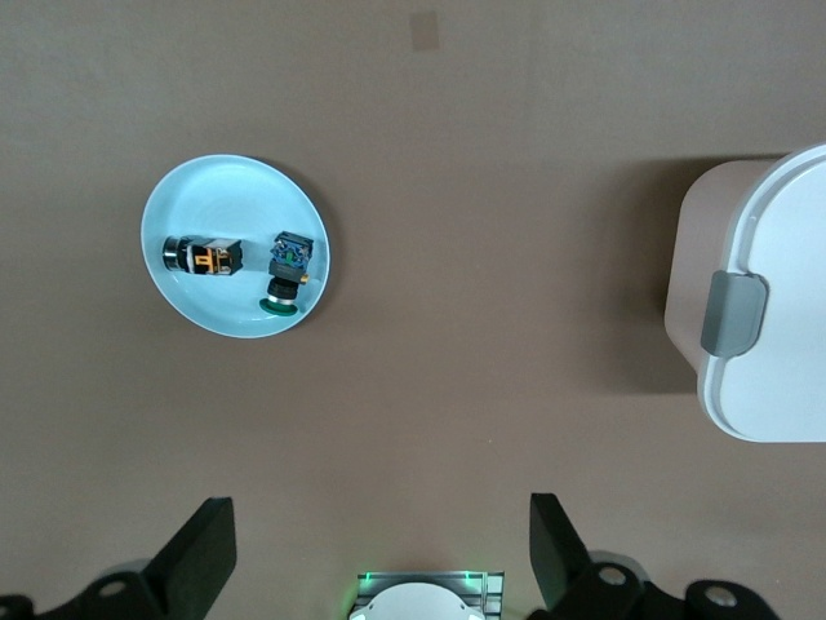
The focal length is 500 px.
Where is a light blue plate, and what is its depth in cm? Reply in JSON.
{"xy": [227, 196], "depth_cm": 48.7}
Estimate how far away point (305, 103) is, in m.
0.458
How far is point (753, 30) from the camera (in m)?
0.428
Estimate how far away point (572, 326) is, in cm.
53.5
